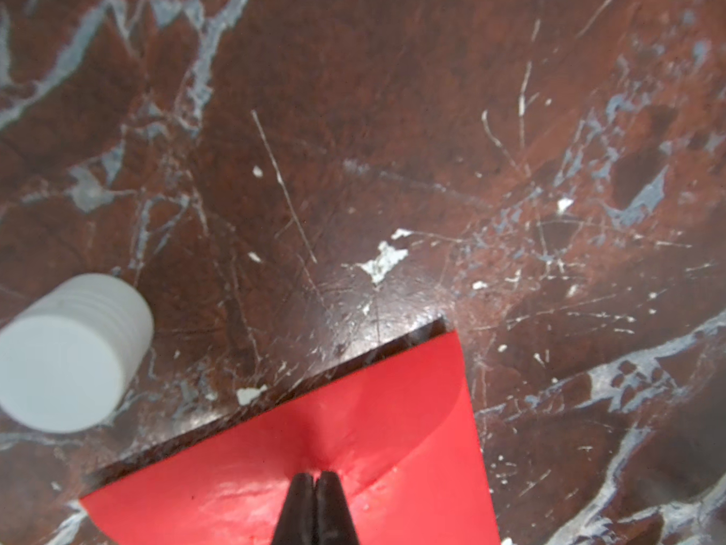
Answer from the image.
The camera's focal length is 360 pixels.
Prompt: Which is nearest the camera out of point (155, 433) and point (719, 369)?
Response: point (155, 433)

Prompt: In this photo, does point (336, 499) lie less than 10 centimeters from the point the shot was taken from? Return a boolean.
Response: true

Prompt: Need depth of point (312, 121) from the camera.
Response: 8.2 centimeters

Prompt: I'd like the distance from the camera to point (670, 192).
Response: 11.6 centimeters

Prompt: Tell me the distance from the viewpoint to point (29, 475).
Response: 8.2 centimeters

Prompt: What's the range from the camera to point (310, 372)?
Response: 9.8 centimeters

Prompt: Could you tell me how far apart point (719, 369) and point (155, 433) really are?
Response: 19.1 centimeters

